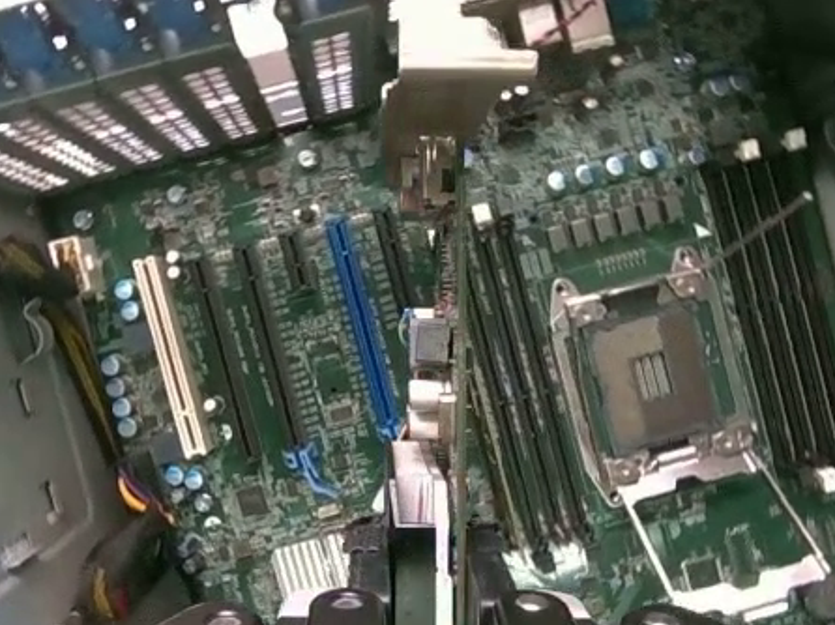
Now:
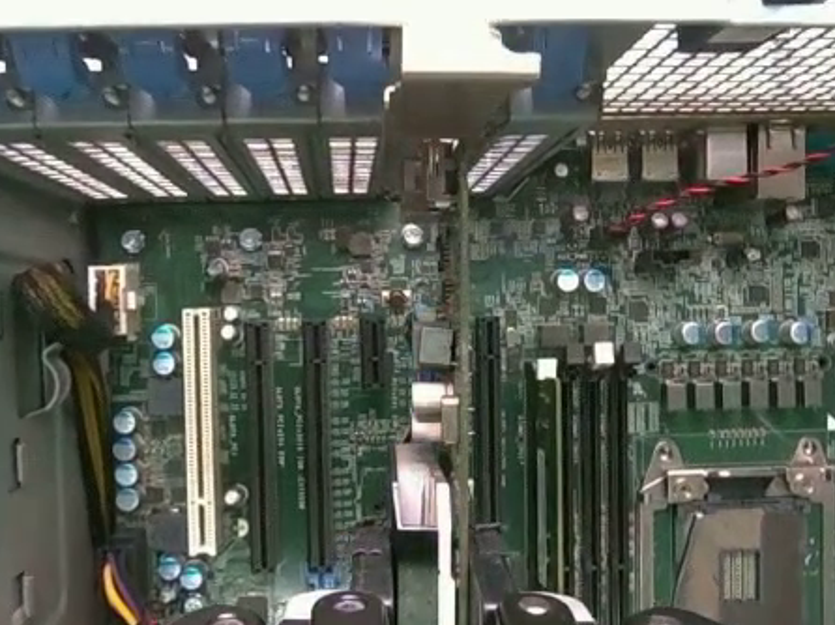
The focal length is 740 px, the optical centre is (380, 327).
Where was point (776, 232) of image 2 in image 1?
[611, 82]
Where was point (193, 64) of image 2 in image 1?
[63, 43]
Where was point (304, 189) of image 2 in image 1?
[205, 142]
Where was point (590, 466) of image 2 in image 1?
[501, 314]
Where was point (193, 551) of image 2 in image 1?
[188, 453]
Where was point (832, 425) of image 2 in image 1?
[701, 232]
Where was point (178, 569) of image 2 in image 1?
[182, 475]
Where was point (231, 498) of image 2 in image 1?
[209, 406]
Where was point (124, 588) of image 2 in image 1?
[139, 492]
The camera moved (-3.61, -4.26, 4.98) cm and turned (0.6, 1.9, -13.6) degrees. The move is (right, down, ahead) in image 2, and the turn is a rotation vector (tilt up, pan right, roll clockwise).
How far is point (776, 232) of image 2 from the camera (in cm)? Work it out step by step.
Match in image 1: (611, 82)
Lens distortion: small
With the camera's turn undone = (611, 82) rotated by (-0.6, -1.9, 13.6) degrees = (633, 150)
Parallax in x = 633 - 776 = -143 px
Pixels from centre = 633 - 380 = 253 px
Depth = (focal length * move right - pixels from centre * move ahead) / parallax = (740 * (-3.61) - 253 * 4.98) / (-143) = (-2671.4 - 1259.94) / (-143) = -3931.34 / (-143) = 27.5 cm
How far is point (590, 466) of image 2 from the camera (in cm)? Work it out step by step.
Match in image 1: (501, 314)
Lens distortion: small
With the camera's turn undone = (501, 314) rotated by (-0.6, -1.9, 13.6) degrees = (475, 348)
Parallax in y = 348 - 466 = -118 px
Pixels from centre = 348 - 327 = 21 px
Depth = (focal length * move down - pixels from centre * move ahead) / parallax = (740 * (-4.26) - 21 * 4.98) / (-118) = (-3152.4 - 104.58) / (-118) = -3256.98 / (-118) = 27.6 cm
